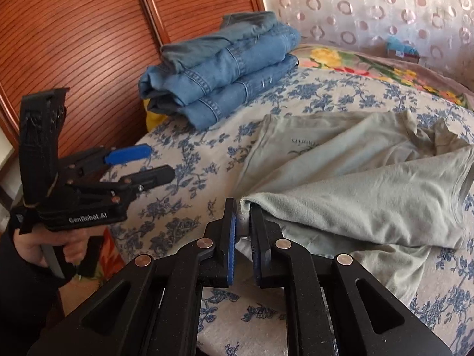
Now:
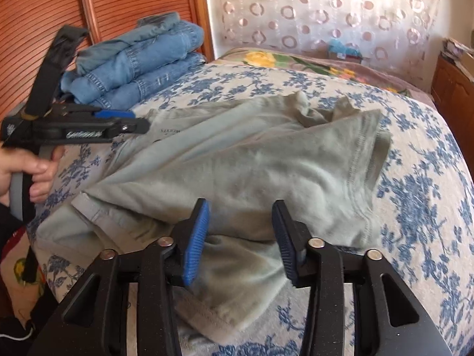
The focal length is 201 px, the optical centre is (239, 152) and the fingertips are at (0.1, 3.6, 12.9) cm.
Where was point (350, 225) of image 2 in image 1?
[456, 232]
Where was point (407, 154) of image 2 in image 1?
out of view
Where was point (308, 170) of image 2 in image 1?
[433, 189]
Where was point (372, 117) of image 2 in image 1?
[473, 149]
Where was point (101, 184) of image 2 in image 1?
[264, 196]
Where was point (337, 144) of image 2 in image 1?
[453, 169]
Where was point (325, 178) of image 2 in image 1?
[441, 195]
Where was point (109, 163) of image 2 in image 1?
[236, 174]
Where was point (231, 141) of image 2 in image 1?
[366, 157]
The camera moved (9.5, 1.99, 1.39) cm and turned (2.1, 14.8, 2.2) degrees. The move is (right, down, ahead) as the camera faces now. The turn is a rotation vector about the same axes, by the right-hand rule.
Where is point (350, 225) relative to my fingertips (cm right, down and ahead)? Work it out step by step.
Match in image 1: (456, 232)
Lens distortion: too large to triangulate
Estimated depth ≈ 11.8 cm
Right of the camera ≈ 7.8 cm
Down from the camera ≈ 5.1 cm
Offset = (right, down, depth) − fingertips = (7.8, 5.1, 11.8) − (0.1, 3.6, 12.9) = (7.7, 1.5, -1.1) cm
Between the fingers? no
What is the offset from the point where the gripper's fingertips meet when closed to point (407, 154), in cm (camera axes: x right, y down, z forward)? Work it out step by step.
Match in image 1: out of view, so can't triangulate
Estimated depth ≈ 17.4 cm
Right of the camera ≈ 19.8 cm
Down from the camera ≈ 0.2 cm
Offset = (right, down, depth) − fingertips = (19.8, 0.2, 17.4) − (0.1, 3.6, 12.9) = (19.7, -3.4, 4.5) cm
Between the fingers? no
